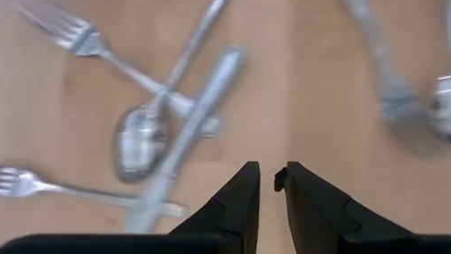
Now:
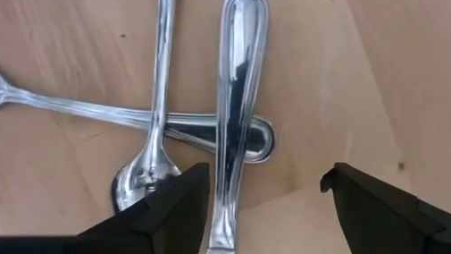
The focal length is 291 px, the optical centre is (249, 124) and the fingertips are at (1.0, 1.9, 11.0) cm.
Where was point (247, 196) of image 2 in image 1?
[192, 153]
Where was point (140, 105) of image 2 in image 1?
[160, 81]
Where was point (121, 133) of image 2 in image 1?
[142, 92]
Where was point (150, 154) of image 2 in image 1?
[151, 108]
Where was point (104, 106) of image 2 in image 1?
[141, 74]
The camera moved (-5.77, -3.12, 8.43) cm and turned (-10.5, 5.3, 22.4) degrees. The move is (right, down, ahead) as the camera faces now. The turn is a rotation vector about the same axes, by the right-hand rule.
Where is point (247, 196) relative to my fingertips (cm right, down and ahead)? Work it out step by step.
In image 1: (192, 153)
Lens distortion: small
Corrected for the turn = (192, 153) rotated by (10.5, -5.3, -22.4) degrees = (170, 126)
Disparity in x = 170 - 247 = -77 px
Pixels from centre = 170 - 249 = -79 px
Depth = (focal length * move right - pixels from centre * move ahead) / disparity = (291 * (-5.77) - (-79) * 8.43) / (-77) = (-1679.07 - (-665.97)) / (-77) = -1013.1 / (-77) = 13.2 cm
Right of the camera = (x - centre x) * depth / focal length = (247 - 249) * 13.2 / 291 = -0.1 cm
Down from the camera = (y - centre y) * depth / focal length = (196 - 124) * 13.2 / 291 = 3.3 cm
From the fingertips = (right, down, depth) - fingertips = (-0.1, 3.3, 13.2) - (1.0, 1.9, 11.0) = (-1.1, 1.4, 2.2) cm
If I closed now, would that point be between the fingertips? no
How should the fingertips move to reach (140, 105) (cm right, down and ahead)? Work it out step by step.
In image 1: (160, 81)
Lens distortion: small
Corrected for the turn = (160, 81) rotated by (10.5, -5.3, -22.4) degrees = (105, 69)
Disparity in y = 69 - 105 = -36 px
Pixels from centre = 69 - 124 = -55 px
Depth = (focal length * move down - pixels from centre * move ahead) / disparity = (291 * (-3.12) - (-55) * 8.43) / (-36) = (-907.92 - (-463.65)) / (-36) = -444.27 / (-36) = 12.3 cm
Right of the camera = (x - centre x) * depth / focal length = (140 - 249) * 12.3 / 291 = -4.6 cm
Down from the camera = (y - centre y) * depth / focal length = (105 - 124) * 12.3 / 291 = -0.8 cm
From the fingertips = (right, down, depth) - fingertips = (-4.6, -0.8, 12.3) - (1.0, 1.9, 11.0) = (-5.6, -2.7, 1.3) cm
If I closed now, would that point be between the fingertips? no
